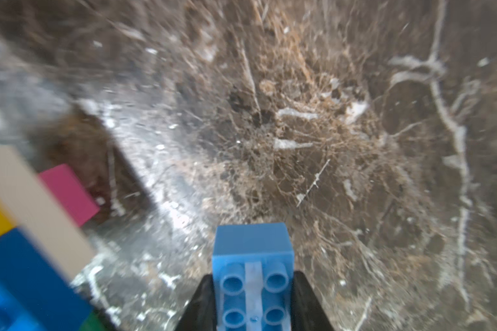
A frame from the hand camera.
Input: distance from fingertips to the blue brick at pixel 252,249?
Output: 22 millimeters.
